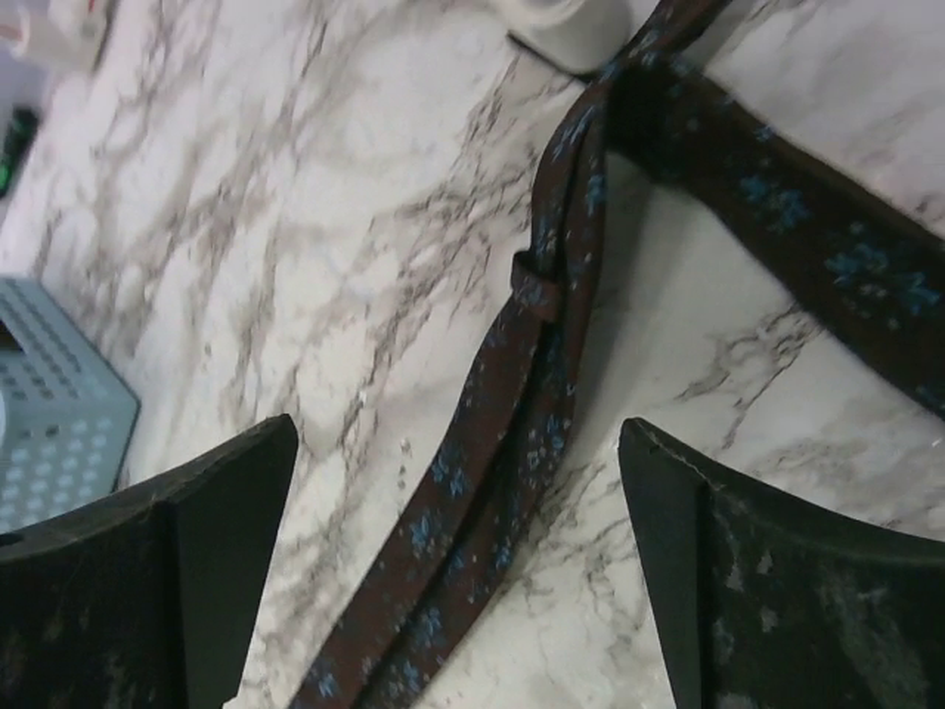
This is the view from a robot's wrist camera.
**Question:** Where does the looped fabric at pixel column 851, row 257 sit, left or right, with respect to the gripper? Use a full sentence.
**Answer:** To bring the tool in line with the looped fabric at pixel column 851, row 257, nudge it right.

**Question:** How far does the hand need to go straight ahead to be even with the looped fabric at pixel column 851, row 257? Report lengths in mm. Use a full sentence.
**Answer:** Counting only the direction the gripper points, the looped fabric at pixel column 851, row 257 is ahead of the jaw tips by 32 millimetres.

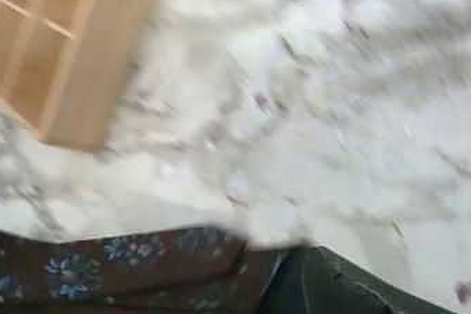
**Question:** How far does the hand need to go straight ahead to be even with the fabric at pixel column 161, row 303? Report lengths in mm. Use a full sentence.
**Answer:** Counting only the direction the gripper points, the fabric at pixel column 161, row 303 is ahead of the jaw tips by 87 millimetres.

